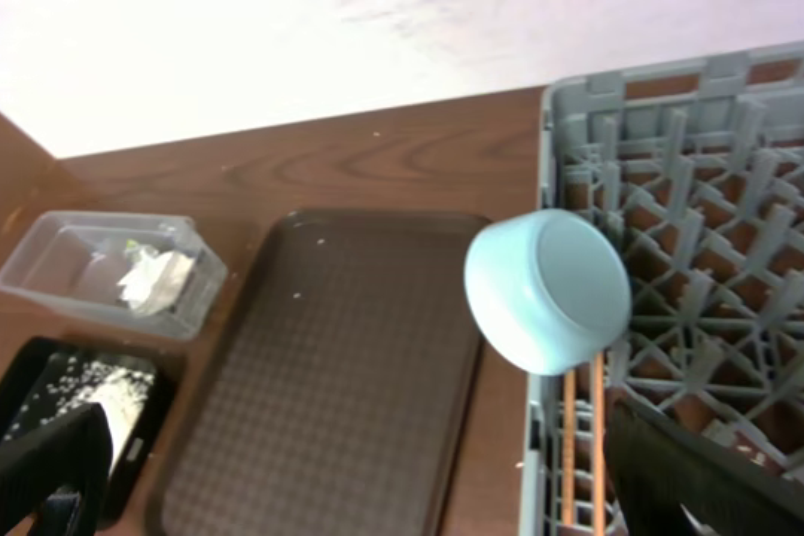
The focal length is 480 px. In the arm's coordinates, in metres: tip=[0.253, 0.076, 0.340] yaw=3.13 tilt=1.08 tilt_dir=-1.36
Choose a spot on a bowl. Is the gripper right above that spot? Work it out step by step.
Bowl: pixel (548, 288)
Going straight down, the gripper lands: below the image
Error right in the image ~ 0.047 m
Error up in the image ~ 0.135 m
Image right, in the arm's axes = (cos(yaw), sin(yaw)) = (cos(3.13), sin(3.13)) = (-1.000, 0.012)
Image up, in the arm's axes = (-sin(yaw), cos(yaw)) = (-0.012, -1.000)
Move = error right * image right + error up * image up = 0.047 * (-1.000, 0.012) + 0.135 * (-0.012, -1.000) = (-0.049, -0.134) m
New position = tip + move = (0.253, 0.076) + (-0.049, -0.134) = (0.204, -0.058) m
Distance to move = sqrt((-0.049)**2 + (-0.134)**2) = 0.143 m
Lined up (within 0.02 m)? 0.143 >= 0.02, so no
